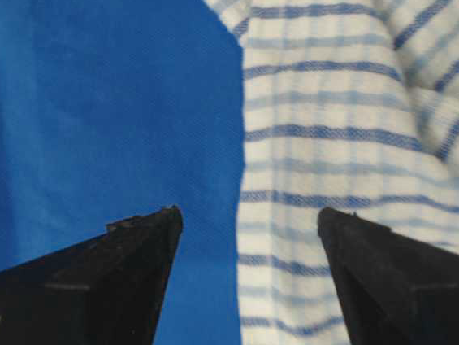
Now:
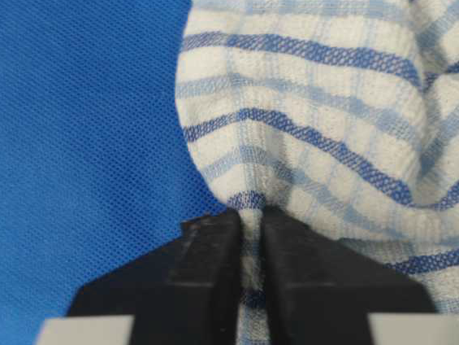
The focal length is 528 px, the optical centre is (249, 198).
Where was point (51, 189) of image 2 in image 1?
[135, 183]
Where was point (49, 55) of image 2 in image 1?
[138, 90]
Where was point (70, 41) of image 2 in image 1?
[153, 81]
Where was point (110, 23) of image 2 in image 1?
[181, 69]
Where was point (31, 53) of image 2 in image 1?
[125, 88]
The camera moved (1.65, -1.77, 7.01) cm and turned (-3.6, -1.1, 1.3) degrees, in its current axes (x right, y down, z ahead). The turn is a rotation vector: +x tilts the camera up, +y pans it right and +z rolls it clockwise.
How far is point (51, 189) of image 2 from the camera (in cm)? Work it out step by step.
Same point in image 1: (135, 183)
Lens distortion: small
Without the rotation = (135, 183) rotated by (3.6, 1.1, -1.3) degrees = (144, 152)
Parallax in x = 144 - 51 = 93 px
Pixels from centre = 144 - 249 = -105 px
Depth = (focal length · move right - pixels from centre · move ahead) / parallax = (528 · 1.65 - (-105) · 7.01) / 93 = (871.2 - (-736.05)) / 93 = 1607.25 / 93 = 17.3 cm
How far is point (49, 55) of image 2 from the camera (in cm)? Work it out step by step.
Same point in image 1: (138, 90)
Lens distortion: small
Without the rotation = (138, 90) rotated by (3.6, 1.1, -1.3) degrees = (144, 58)
Parallax in x = 144 - 49 = 95 px
Pixels from centre = 144 - 249 = -105 px
Depth = (focal length · move right - pixels from centre · move ahead) / parallax = (528 · 1.65 - (-105) · 7.01) / 95 = (871.2 - (-736.05)) / 95 = 1607.25 / 95 = 16.9 cm
